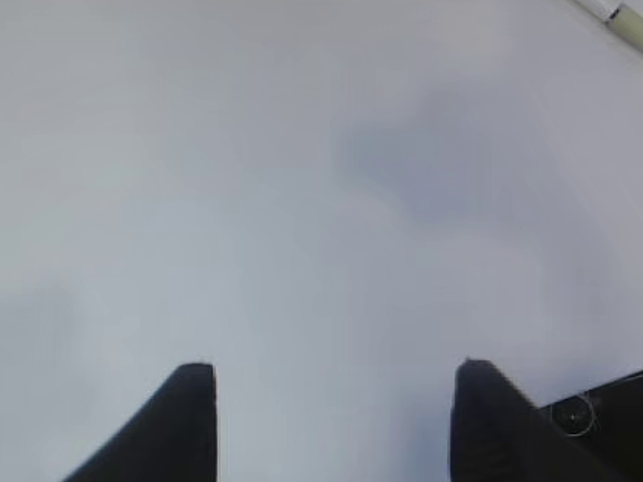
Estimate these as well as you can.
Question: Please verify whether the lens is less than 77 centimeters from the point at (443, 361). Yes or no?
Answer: yes

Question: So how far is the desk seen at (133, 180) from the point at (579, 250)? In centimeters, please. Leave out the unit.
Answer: 21

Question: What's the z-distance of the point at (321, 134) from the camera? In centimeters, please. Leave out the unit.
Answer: 35

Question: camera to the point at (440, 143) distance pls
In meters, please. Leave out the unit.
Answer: 0.35

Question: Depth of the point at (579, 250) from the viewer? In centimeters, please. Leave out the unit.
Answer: 34

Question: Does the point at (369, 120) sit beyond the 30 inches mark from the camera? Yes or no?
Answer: no

